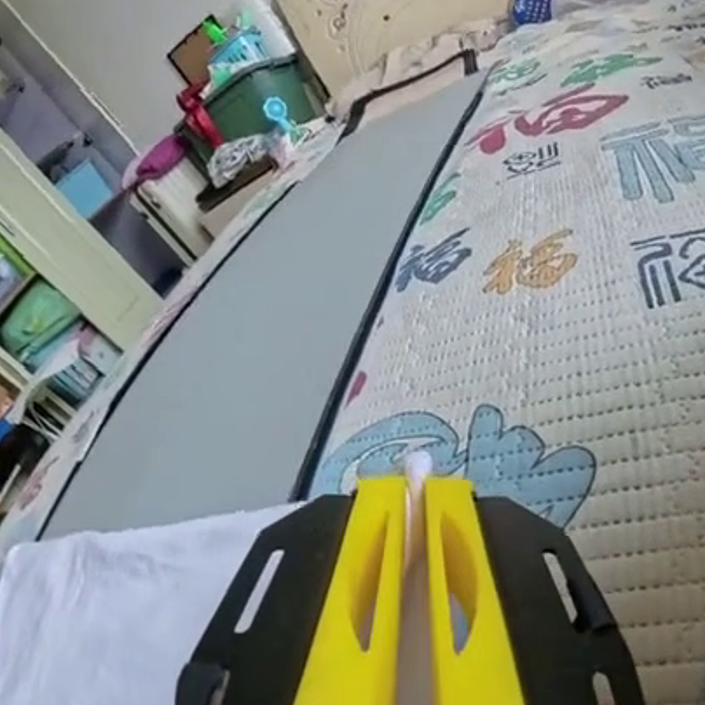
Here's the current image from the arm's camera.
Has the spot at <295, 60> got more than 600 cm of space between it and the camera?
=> no
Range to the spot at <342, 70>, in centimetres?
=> 264.7
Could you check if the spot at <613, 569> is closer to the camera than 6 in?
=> no
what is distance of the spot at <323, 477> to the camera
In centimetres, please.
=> 37.8
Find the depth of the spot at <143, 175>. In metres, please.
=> 2.949
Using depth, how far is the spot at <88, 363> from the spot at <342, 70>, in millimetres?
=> 2469
